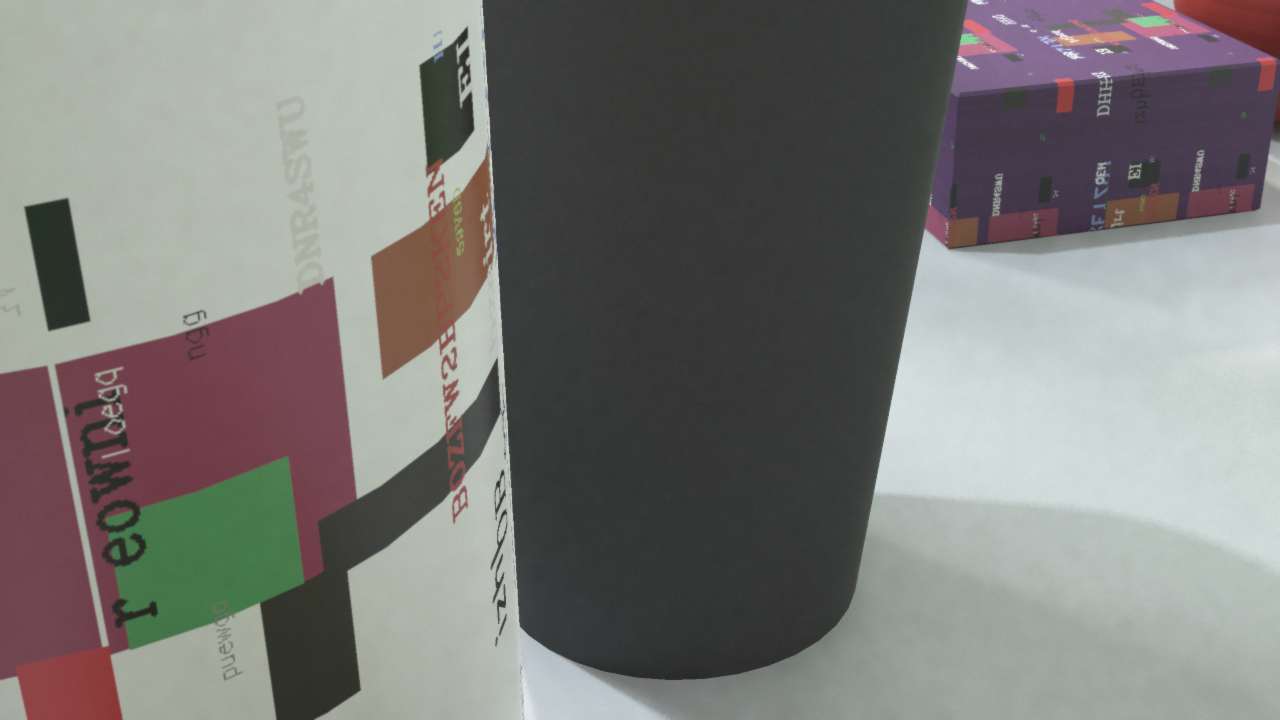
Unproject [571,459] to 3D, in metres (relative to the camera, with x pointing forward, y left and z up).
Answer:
(0.235, 0.010, -0.014)

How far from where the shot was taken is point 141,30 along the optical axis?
10.2cm

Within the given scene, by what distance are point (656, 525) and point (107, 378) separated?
0.135 meters

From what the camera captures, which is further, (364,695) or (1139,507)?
(1139,507)

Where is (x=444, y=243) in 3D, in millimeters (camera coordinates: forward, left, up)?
(131, 15, 9)

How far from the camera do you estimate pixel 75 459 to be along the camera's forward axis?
0.111 m

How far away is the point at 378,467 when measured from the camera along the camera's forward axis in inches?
5.05

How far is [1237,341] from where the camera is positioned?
35.2cm

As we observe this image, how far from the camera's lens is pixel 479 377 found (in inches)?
5.60

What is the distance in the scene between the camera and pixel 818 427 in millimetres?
235

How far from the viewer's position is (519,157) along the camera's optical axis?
212 millimetres

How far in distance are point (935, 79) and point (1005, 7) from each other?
0.238 meters

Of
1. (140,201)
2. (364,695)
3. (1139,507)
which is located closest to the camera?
(140,201)

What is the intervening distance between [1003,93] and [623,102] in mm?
202

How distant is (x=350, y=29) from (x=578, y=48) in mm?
87

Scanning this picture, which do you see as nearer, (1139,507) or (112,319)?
(112,319)

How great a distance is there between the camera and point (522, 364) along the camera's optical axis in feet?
0.757

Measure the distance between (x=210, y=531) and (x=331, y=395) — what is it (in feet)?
0.042

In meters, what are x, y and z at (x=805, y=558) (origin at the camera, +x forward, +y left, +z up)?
(0.248, -0.024, -0.029)

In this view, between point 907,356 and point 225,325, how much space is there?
0.818 ft

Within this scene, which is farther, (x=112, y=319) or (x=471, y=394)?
(x=471, y=394)

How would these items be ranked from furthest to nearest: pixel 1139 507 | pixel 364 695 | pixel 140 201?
1. pixel 1139 507
2. pixel 364 695
3. pixel 140 201

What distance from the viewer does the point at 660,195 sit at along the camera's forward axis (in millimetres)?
208
